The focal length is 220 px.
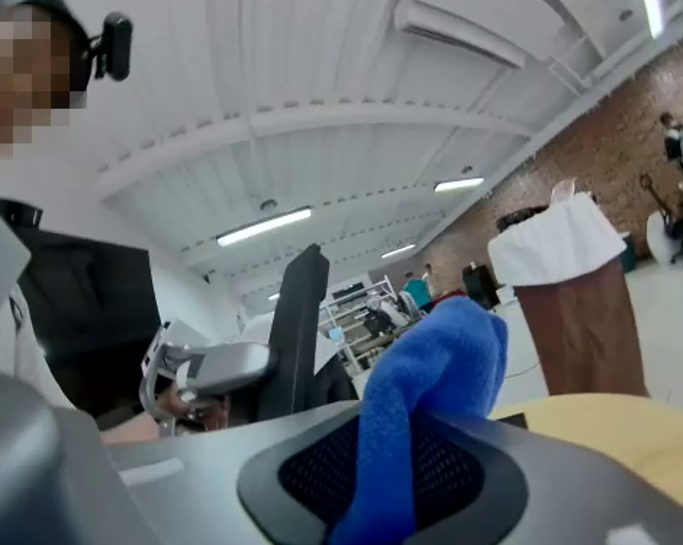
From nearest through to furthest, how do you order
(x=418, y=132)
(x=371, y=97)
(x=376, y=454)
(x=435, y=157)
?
(x=376, y=454)
(x=371, y=97)
(x=418, y=132)
(x=435, y=157)

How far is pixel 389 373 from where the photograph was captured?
3.12 inches

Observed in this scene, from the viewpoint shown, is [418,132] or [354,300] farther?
[354,300]

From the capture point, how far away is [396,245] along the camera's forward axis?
5.194m

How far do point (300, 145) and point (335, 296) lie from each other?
3441 millimetres

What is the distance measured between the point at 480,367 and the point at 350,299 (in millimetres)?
4980

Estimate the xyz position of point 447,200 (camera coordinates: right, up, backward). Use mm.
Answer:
(2435, 1766, -4698)

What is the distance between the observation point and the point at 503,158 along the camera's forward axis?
3.470 meters

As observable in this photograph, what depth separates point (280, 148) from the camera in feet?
7.272

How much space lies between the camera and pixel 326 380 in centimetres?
114.3

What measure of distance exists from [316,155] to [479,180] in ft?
9.840

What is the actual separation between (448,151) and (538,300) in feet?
10.959

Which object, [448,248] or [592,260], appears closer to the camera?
[592,260]

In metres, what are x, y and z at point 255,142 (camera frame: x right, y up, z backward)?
(-0.851, 1.237, -1.974)

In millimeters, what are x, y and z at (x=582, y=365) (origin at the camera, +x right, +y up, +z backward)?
(837, -320, -438)

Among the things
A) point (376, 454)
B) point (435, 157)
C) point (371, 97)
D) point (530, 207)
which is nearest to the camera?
point (376, 454)

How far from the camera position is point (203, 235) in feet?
9.755

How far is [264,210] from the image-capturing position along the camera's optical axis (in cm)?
250.0

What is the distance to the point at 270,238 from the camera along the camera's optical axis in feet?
12.407

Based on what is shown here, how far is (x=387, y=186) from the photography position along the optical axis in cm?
358.1

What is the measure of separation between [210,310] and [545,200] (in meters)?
6.035

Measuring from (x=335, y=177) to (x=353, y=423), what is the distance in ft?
10.516

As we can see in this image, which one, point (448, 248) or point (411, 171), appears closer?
point (411, 171)
